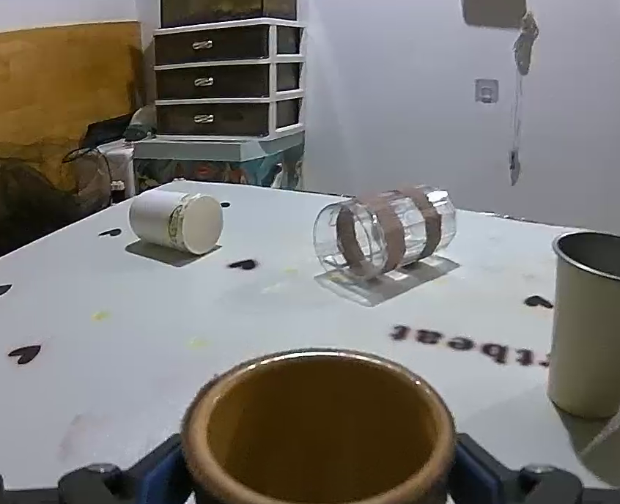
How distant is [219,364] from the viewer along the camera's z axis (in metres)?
0.381

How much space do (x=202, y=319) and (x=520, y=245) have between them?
1.199ft

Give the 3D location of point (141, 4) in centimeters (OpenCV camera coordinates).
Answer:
(-51.5, -77.0, 150.5)

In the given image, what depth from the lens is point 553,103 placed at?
1139 millimetres

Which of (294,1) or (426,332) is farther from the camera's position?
(294,1)

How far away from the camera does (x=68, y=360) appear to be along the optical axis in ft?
1.264

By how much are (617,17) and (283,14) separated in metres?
0.784

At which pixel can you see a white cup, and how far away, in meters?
(176, 221), 0.553 meters

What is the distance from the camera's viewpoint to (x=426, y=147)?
4.293 feet

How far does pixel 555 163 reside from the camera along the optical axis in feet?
3.880

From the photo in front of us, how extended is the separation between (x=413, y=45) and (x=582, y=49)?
1.315 feet

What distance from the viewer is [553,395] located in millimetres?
322

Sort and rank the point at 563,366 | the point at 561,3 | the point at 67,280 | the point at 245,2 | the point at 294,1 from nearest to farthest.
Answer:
the point at 563,366 → the point at 67,280 → the point at 561,3 → the point at 245,2 → the point at 294,1

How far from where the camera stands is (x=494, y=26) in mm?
1138

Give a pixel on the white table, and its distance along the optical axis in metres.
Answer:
(21,311), 0.464 metres

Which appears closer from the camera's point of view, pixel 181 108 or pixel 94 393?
pixel 94 393

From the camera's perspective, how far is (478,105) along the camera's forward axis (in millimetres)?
1223

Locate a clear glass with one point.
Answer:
(384, 234)

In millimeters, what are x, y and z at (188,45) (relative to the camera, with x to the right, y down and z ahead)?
(-293, -507, 1240)

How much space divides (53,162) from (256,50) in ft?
1.968
